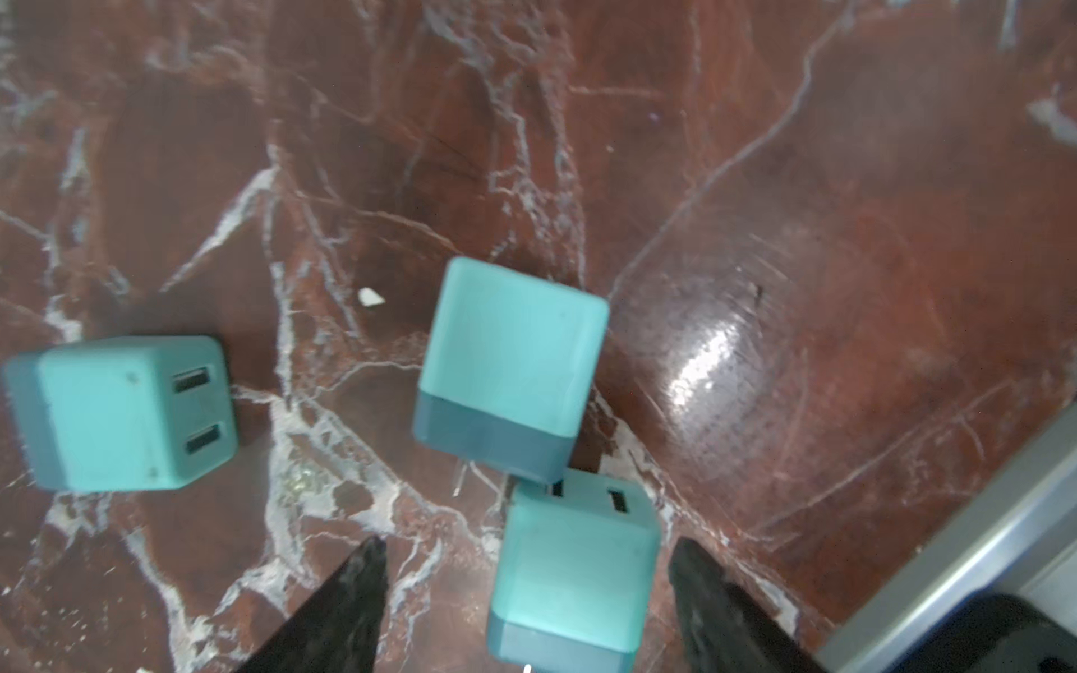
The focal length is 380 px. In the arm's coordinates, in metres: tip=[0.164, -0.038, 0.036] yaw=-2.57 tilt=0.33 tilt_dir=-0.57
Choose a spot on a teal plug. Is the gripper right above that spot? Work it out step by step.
Teal plug: pixel (574, 571)
Where the gripper would land: (524, 534)
Gap right in the image ≈ 0.014 m
Gap up in the image ≈ -0.010 m
Image right, in the arm's axes = (cos(yaw), sin(yaw)) = (cos(-2.57), sin(-2.57)) = (-0.841, -0.541)
Image up, in the arm's axes = (-sin(yaw), cos(yaw)) = (0.541, -0.841)
Move = gap right × image right + gap up × image up = 0.014 × (-0.841, -0.541) + (-0.010) × (0.541, -0.841) = (-0.017, 0.001) m
Goal = tip + move = (0.164, -0.038) + (-0.017, 0.001) = (0.147, -0.037) m
Distance to move = √((-0.017)² + 0.001²) = 0.017 m
Lined up (within 0.02 m)? 0.017 < 0.02, so yes
